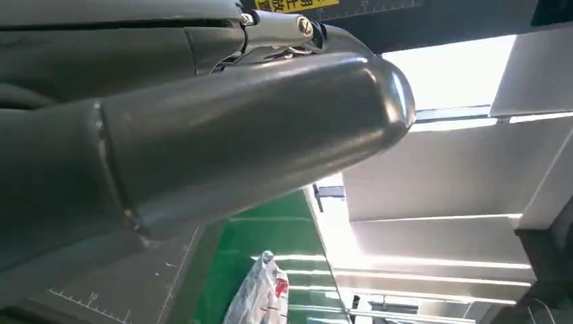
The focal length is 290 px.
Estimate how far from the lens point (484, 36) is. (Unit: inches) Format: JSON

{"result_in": 11.9}

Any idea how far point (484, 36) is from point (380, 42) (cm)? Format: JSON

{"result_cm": 10.5}

